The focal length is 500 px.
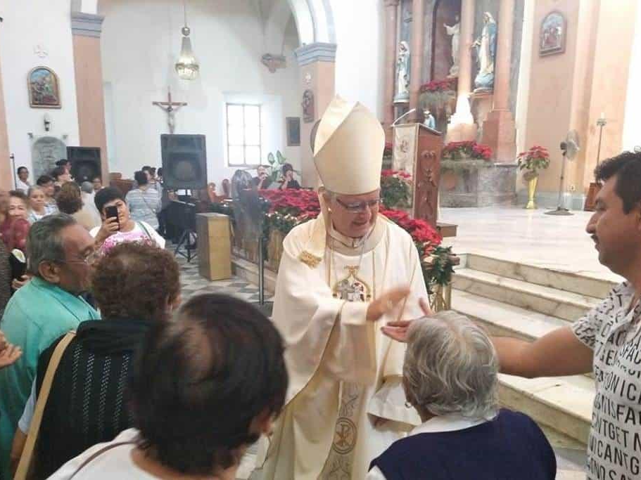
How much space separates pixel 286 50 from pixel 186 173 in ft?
31.5

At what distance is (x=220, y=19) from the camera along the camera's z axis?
15214mm

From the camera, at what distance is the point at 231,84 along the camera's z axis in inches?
611

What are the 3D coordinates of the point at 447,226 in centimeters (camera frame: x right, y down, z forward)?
(154, -16, 601)

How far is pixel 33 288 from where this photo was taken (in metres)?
1.53

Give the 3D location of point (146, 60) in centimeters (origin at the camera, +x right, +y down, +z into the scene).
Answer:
(-497, -516, 1443)

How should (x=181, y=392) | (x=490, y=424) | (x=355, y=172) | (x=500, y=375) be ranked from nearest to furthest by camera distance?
(x=181, y=392)
(x=490, y=424)
(x=355, y=172)
(x=500, y=375)

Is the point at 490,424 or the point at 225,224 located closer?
the point at 490,424

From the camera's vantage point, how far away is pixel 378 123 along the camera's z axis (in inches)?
78.4

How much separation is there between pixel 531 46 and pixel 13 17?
9.62 m

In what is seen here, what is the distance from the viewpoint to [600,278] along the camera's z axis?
146 inches

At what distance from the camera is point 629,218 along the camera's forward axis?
111cm

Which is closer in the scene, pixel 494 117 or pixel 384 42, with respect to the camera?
pixel 494 117

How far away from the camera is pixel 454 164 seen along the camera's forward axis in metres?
9.46

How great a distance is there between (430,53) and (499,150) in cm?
345

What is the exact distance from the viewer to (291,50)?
16.3 m

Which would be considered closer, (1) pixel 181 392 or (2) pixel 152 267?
(1) pixel 181 392

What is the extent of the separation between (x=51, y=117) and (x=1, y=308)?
8197 mm

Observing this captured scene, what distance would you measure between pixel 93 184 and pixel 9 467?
303 inches

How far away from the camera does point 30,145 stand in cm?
943

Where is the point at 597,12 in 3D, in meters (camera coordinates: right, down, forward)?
(4.73, -3.89, 8.44)

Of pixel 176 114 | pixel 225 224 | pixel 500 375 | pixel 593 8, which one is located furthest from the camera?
pixel 176 114

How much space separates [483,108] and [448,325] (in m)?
10.4
